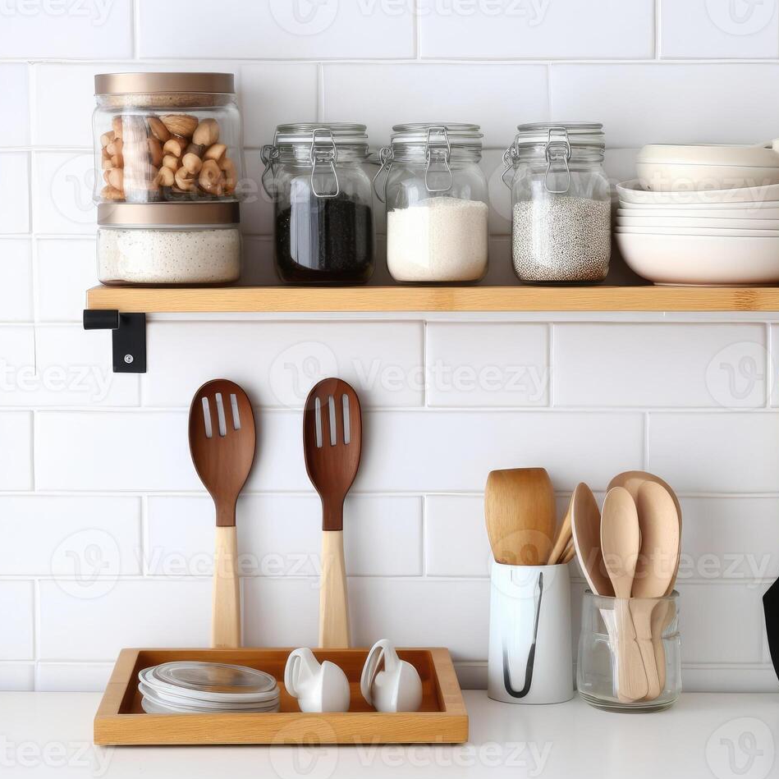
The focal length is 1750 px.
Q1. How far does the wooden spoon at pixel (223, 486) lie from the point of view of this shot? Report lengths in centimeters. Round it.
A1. The depth is 165cm.

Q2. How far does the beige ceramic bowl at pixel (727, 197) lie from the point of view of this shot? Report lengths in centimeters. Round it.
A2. The depth is 151cm.

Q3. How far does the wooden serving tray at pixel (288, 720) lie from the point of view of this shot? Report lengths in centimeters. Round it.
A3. The depth is 149cm.

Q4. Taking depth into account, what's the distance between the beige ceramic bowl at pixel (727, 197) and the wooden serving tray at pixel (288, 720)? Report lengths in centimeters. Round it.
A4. That's roughly 58cm.

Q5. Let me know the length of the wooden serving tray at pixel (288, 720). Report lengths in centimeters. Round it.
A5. Around 31cm long.

